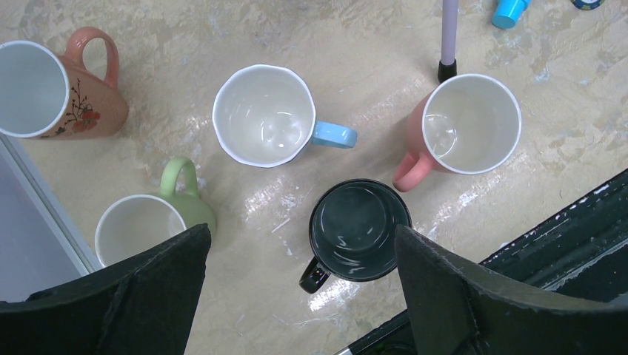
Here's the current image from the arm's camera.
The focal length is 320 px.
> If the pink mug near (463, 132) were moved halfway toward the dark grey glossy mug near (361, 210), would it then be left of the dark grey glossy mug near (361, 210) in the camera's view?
No.
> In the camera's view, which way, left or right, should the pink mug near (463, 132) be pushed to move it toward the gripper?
Left.
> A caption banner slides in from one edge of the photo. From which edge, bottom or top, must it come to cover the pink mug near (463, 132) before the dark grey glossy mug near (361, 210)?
Top.
